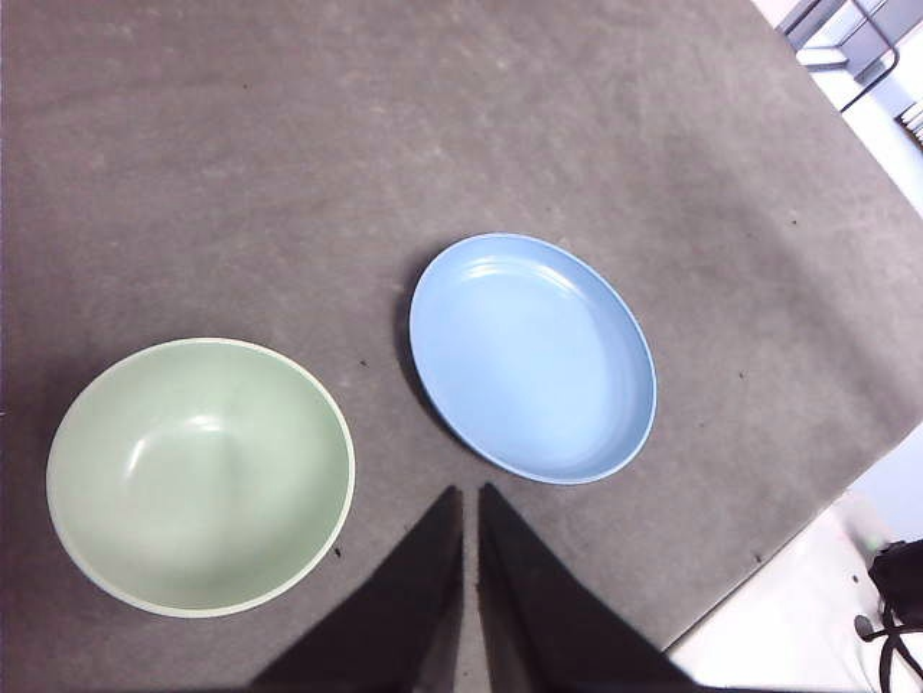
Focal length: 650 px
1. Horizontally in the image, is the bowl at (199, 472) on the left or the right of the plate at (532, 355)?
Left.
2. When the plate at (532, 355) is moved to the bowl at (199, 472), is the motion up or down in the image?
Down.
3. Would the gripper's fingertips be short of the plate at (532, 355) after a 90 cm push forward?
No.
